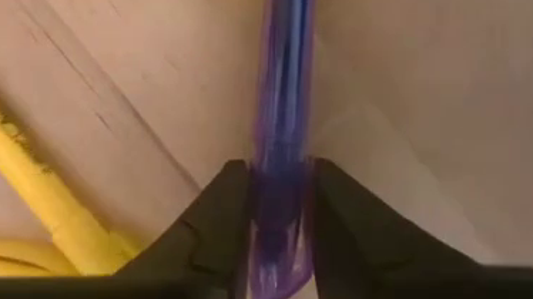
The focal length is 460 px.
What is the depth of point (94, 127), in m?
0.121
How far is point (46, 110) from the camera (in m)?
0.122
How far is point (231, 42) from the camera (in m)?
0.112
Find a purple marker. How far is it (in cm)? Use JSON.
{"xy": [281, 165], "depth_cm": 10.0}
